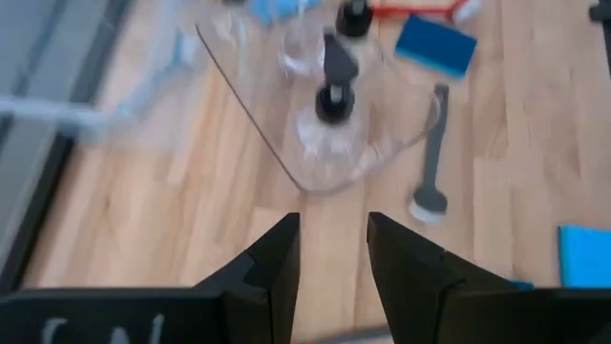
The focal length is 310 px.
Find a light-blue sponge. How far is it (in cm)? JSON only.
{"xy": [584, 247], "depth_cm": 36.0}
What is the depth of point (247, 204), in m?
0.39
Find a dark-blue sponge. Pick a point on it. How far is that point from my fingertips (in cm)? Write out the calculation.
Where the fingertips would meet: at (336, 229), depth ~ 11.0 cm
Dark-blue sponge: at (431, 43), depth ~ 44.1 cm
Forward = object depth - fingertip depth = 44.1 - 11.0 = 33.1 cm
Right of the fingertips ~ 16.8 cm
Down from the fingertips ~ -20.8 cm
Total distance = sqrt(forward**2 + right**2 + down**2) = sqrt(33.1**2 + 16.8**2 + (-20.8)**2) = 42.5 cm
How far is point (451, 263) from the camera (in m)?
0.07
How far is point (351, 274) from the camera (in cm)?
36.4
